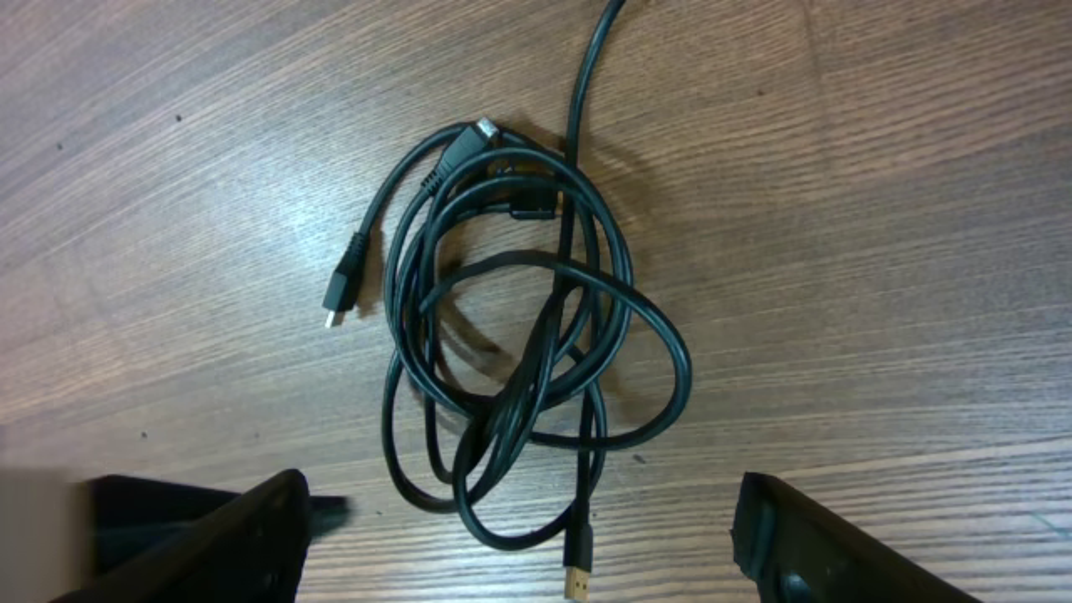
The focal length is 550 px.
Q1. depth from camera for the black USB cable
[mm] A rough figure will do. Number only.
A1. 247

